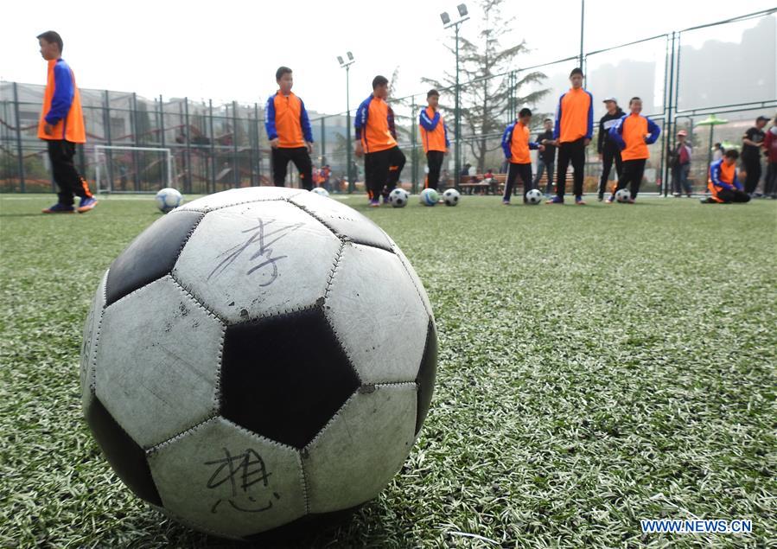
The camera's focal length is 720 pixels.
A grasp on the black pentagon panel located at [285, 376] requires a jaw opening of about 7.2 centimetres.
The distance from the camera to the white hexagon panel located at [158, 362] is 40.2 centimetres.
Width-wise, the white hexagon panel located at [158, 362] comes in at 6.9 centimetres.
The estimated width of the large soccer ball in foreground located at [259, 361] is 20.3 centimetres.
